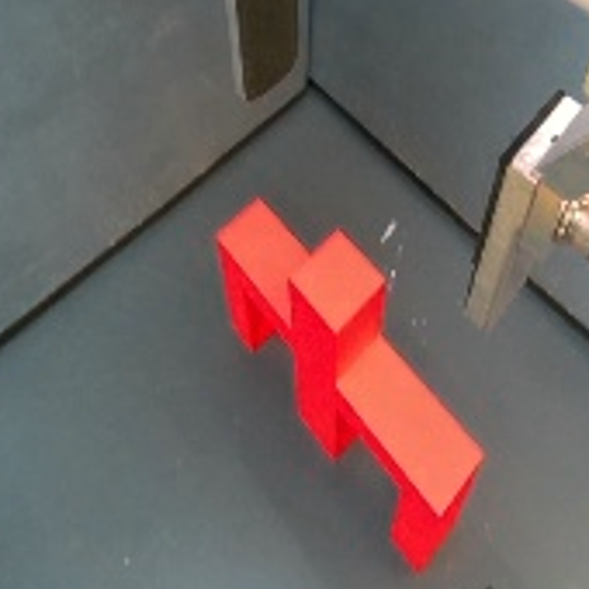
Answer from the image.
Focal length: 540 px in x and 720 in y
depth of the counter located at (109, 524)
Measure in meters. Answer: 0.295 meters
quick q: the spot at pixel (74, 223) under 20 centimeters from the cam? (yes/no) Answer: no
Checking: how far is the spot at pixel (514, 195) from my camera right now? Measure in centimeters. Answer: 10.8 centimeters
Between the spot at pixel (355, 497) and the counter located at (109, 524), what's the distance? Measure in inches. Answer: 5.2 inches
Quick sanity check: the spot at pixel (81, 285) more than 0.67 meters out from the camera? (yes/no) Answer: no
